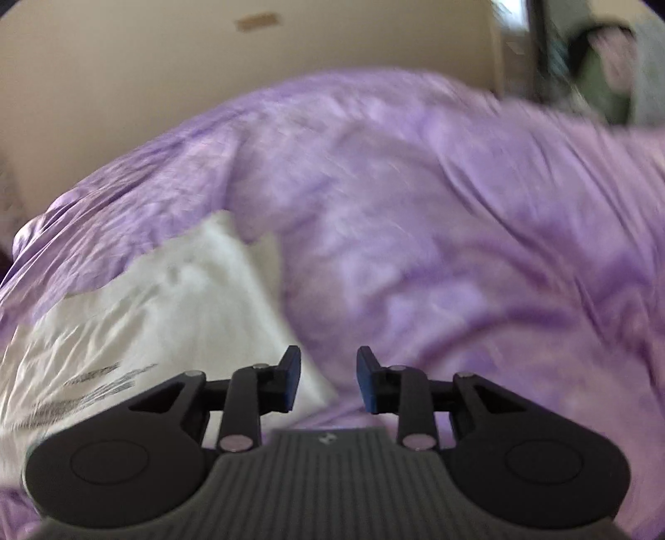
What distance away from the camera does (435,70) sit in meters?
1.914

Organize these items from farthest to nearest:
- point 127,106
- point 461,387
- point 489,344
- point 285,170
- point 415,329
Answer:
point 127,106 > point 285,170 > point 415,329 > point 489,344 > point 461,387

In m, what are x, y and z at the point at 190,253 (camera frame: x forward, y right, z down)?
(0.373, -0.176, -0.034)

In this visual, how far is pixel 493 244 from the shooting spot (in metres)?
0.245

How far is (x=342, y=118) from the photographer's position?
1.824 ft

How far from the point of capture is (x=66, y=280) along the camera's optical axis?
41.4 centimetres

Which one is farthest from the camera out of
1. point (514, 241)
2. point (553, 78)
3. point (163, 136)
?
point (553, 78)

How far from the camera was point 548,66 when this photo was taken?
2393 millimetres

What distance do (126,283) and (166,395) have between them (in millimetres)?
374

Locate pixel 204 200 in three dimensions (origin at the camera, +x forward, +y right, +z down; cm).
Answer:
(46.4, -19.9, -12.8)

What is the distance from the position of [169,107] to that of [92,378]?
1.833 m

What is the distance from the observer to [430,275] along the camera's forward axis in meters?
0.234

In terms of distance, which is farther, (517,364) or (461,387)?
(517,364)

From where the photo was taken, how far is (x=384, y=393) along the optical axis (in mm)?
89

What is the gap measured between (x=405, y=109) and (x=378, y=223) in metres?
0.333

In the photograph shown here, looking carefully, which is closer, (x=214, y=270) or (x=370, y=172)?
(x=214, y=270)

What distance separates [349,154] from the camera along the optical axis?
444mm

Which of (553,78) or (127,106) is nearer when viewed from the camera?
(127,106)

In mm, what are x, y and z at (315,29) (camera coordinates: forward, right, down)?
(1506, -79, -1590)

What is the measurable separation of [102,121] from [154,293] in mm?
1795

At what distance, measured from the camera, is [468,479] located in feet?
0.143

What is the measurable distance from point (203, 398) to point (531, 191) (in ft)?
1.226

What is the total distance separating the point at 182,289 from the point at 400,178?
0.956 feet
